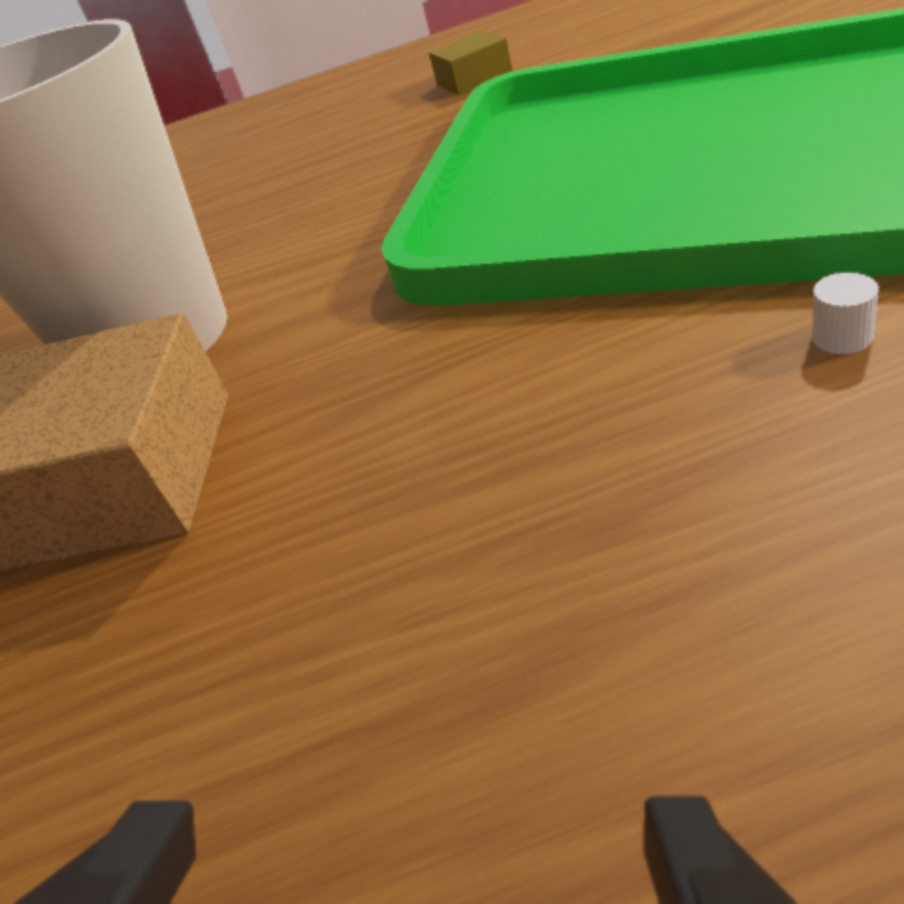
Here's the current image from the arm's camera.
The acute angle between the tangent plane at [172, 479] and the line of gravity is 0°.
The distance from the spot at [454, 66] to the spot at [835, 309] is 30 cm.
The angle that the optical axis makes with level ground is 40°.
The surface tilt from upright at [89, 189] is 7°.
